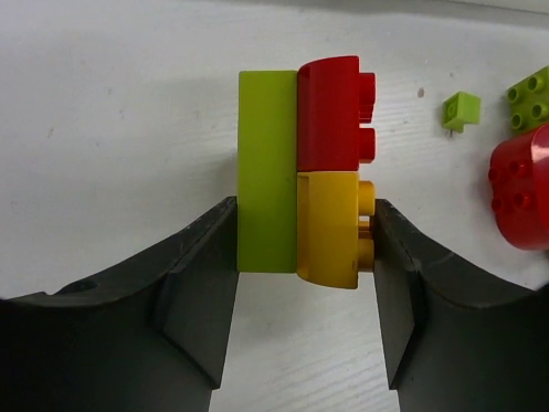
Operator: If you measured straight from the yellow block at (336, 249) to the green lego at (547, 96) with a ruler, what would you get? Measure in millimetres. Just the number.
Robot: 166
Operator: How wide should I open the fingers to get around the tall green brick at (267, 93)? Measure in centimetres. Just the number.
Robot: 1.8
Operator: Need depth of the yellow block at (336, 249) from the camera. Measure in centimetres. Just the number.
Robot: 12.0
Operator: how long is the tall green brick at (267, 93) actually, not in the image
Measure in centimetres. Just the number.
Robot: 6.3
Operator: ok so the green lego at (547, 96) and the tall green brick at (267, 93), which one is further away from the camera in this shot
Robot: green lego
